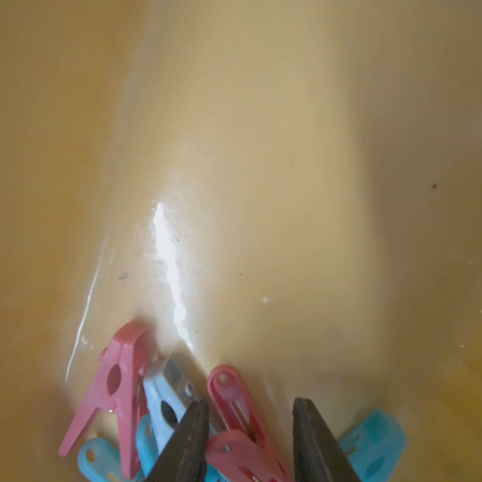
As the gripper's camera sees it, which way, up or down, to aim at the red peg located at (243, 456)? Camera frame says down.
